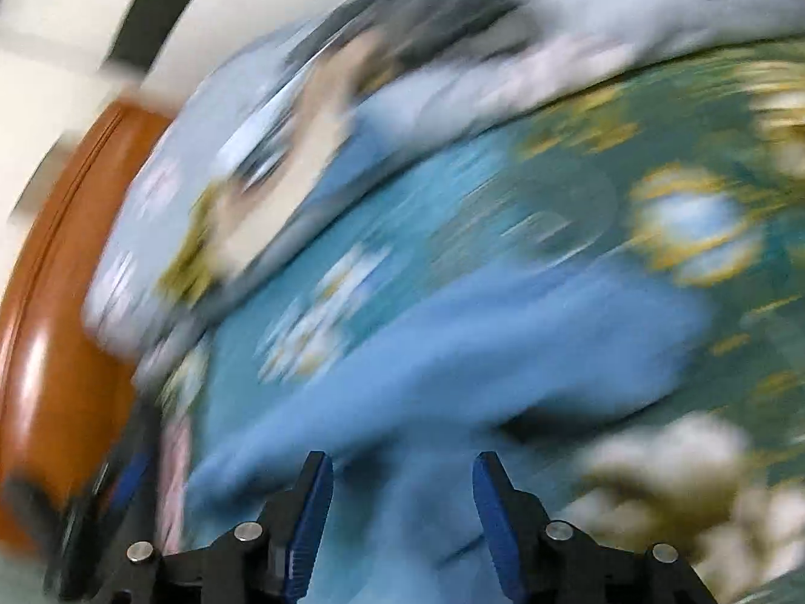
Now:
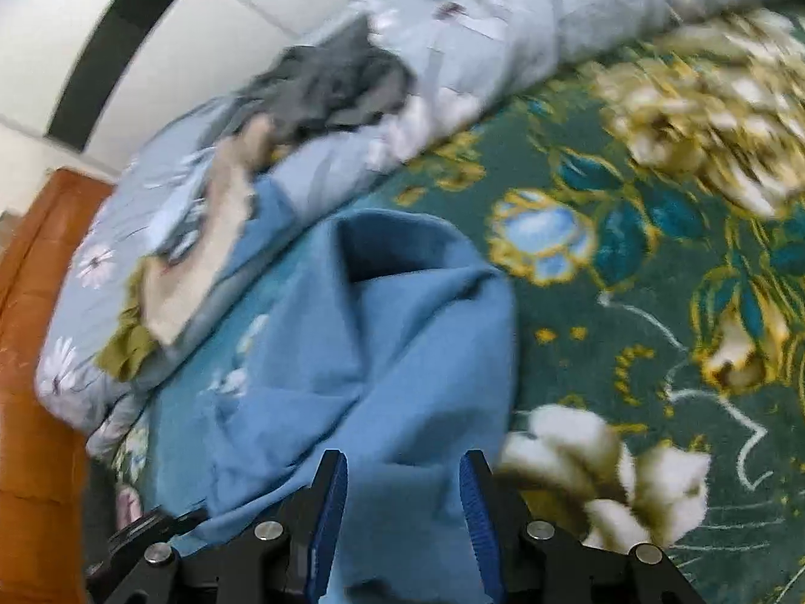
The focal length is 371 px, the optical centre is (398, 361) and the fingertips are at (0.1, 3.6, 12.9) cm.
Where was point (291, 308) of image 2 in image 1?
[384, 249]
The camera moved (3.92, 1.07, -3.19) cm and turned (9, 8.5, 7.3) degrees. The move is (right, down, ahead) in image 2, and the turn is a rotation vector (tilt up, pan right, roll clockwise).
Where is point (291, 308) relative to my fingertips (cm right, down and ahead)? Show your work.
Match in image 1: (384, 249)
Lens distortion: too large to triangulate
Depth by eye ≈ 27.3 cm
Right of the camera ≈ -8.2 cm
Down from the camera ≈ -4.1 cm
Offset = (right, down, depth) − fingertips = (-8.2, -4.1, 27.3) − (0.1, 3.6, 12.9) = (-8.3, -7.7, 14.4) cm
Between the fingers? no
